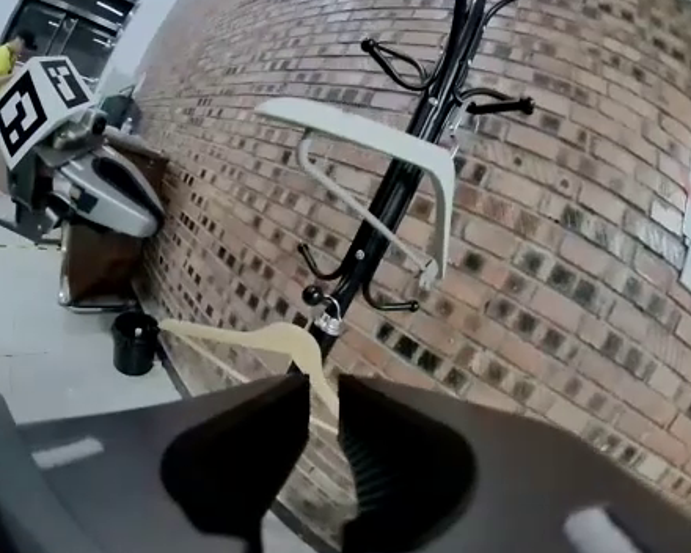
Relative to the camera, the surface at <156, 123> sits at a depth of 129 centimeters.
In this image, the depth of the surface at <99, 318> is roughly 102 centimeters.
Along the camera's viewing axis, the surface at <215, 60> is 94 centimeters out.
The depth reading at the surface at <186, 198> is 98 centimeters.
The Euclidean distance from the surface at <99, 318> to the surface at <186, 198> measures 97 centimeters.
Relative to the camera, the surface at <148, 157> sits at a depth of 83 centimeters.
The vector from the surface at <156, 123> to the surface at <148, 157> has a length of 94 centimeters.
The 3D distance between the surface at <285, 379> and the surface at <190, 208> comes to 117 centimeters.
